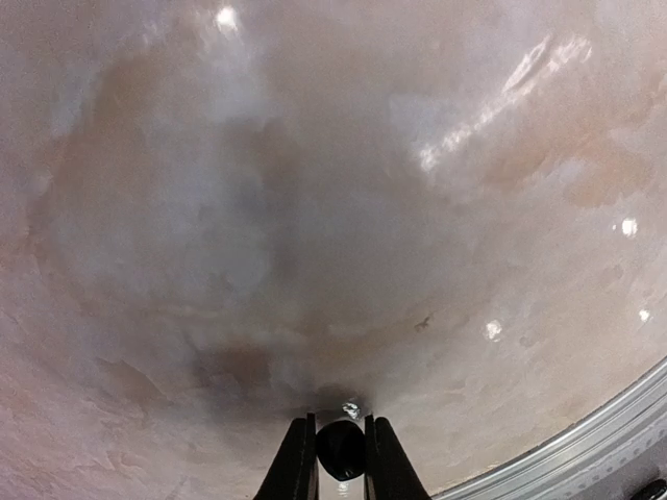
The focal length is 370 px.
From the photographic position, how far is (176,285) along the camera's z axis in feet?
0.240

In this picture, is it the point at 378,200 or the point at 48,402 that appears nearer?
the point at 378,200

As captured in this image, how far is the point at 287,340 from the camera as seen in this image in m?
0.083

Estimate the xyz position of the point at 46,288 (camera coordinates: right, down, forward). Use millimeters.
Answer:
(-72, 9, 72)

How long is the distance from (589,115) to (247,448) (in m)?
0.134

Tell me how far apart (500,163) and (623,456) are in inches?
9.34

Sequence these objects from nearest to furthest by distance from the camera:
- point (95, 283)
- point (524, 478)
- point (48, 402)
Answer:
point (95, 283) < point (48, 402) < point (524, 478)

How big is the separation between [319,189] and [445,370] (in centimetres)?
6.1

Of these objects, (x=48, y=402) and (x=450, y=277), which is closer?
(x=450, y=277)

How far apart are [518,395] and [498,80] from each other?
0.315 ft

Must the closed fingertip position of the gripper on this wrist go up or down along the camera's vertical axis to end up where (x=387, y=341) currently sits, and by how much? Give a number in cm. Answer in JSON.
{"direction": "up", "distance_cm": 2.9}

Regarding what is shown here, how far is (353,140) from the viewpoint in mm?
60

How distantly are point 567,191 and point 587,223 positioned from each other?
1.2 centimetres

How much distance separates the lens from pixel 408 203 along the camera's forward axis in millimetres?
67

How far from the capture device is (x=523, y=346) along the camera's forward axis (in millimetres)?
91

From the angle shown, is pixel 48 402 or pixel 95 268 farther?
pixel 48 402

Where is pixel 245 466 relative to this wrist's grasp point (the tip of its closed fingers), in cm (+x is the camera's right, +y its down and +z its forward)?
(-3.4, 2.8, 2.3)

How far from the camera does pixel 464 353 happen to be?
9.0 centimetres

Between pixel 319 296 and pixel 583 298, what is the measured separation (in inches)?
2.79

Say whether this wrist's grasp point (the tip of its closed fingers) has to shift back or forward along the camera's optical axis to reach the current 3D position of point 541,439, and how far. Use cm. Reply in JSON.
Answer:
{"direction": "forward", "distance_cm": 3.2}

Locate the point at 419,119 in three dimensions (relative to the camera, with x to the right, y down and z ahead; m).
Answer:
(0.014, -0.022, 0.059)

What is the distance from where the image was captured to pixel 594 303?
0.085 m

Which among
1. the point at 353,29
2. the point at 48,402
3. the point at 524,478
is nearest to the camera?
the point at 353,29

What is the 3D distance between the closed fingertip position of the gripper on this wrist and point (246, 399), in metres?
0.027

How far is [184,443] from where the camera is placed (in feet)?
0.353

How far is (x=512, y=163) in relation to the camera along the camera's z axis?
0.208 feet

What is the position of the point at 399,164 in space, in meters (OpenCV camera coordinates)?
(0.011, -0.015, 0.063)
